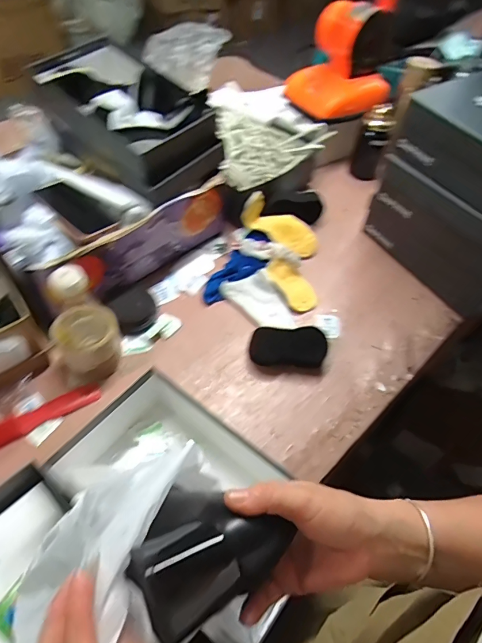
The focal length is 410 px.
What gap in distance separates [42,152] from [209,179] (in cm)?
31.0

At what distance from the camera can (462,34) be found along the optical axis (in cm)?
101.0

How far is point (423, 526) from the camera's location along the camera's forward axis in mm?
311

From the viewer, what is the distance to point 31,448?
574 millimetres

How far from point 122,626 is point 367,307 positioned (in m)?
0.67

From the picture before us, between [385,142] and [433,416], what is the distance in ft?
2.33

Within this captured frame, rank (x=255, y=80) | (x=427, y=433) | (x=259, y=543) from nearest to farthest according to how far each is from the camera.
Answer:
(x=259, y=543) → (x=427, y=433) → (x=255, y=80)

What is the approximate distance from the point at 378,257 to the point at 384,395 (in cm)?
33.7

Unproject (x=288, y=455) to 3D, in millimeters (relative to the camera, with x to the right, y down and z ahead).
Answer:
(67, 189, 582)

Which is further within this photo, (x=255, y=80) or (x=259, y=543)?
(x=255, y=80)

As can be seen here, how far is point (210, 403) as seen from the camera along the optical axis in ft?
2.08

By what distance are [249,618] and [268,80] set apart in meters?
1.45

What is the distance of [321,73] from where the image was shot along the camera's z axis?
941 millimetres

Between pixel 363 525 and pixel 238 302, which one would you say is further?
pixel 238 302

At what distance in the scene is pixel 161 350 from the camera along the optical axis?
0.68 meters

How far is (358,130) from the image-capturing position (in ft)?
3.07

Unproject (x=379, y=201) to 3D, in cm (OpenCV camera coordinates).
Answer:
(27.3, -23.7, 81.4)

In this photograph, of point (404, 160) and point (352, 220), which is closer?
point (404, 160)

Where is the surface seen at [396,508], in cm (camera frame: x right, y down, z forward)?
(11.9, 14.3, 31.5)

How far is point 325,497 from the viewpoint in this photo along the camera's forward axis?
0.957ft

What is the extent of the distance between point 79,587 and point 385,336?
24.26 inches

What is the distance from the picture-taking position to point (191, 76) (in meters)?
0.81

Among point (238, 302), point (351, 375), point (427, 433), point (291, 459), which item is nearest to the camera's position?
point (291, 459)
